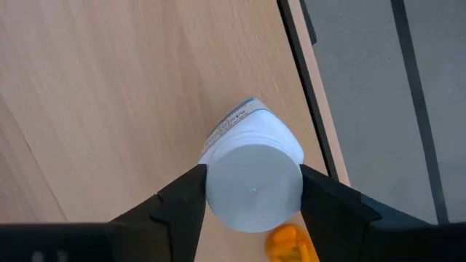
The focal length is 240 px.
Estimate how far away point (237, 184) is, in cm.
9.2
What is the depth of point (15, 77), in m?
0.150
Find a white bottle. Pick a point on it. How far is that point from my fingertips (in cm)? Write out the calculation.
Where the fingertips would meet: pixel (254, 173), depth ≈ 10.9 cm
White bottle: pixel (251, 155), depth ≈ 9.0 cm
Forward = object depth - fingertip depth = 9.0 - 10.9 = -1.9 cm
Right of the fingertips ≈ -0.3 cm
Down from the fingertips ≈ -1.0 cm
Straight-line distance = √(forward² + right² + down²) = √((-1.9)² + (-0.3)² + (-1.0)²) = 2.2 cm
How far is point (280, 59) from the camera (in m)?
0.178
